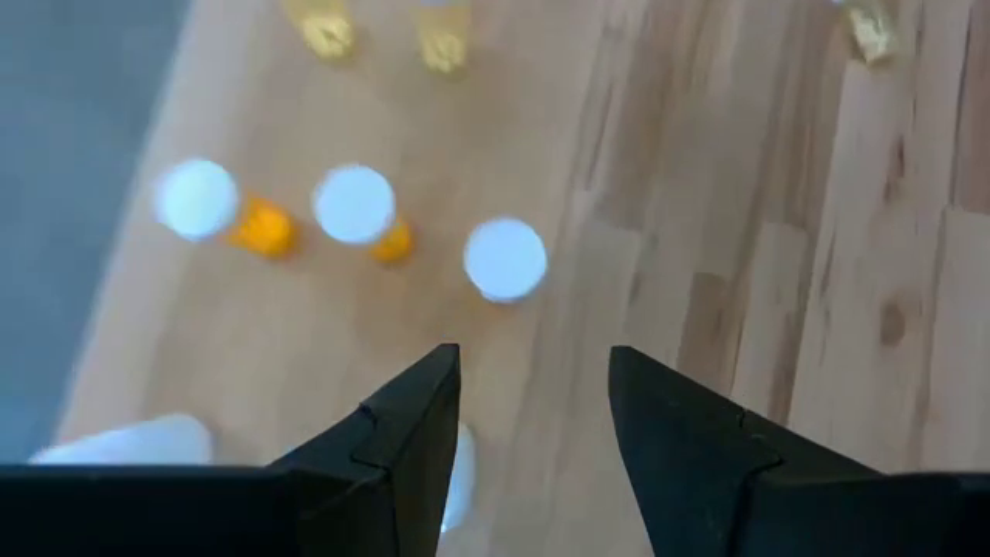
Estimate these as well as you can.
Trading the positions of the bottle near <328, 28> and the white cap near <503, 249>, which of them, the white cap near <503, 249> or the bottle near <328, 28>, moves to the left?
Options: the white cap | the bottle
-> the white cap
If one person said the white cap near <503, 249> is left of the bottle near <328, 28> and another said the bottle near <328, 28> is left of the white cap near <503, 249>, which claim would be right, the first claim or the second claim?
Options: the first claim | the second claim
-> the second claim
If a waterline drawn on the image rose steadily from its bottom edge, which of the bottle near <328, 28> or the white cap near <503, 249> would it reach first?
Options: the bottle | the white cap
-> the white cap
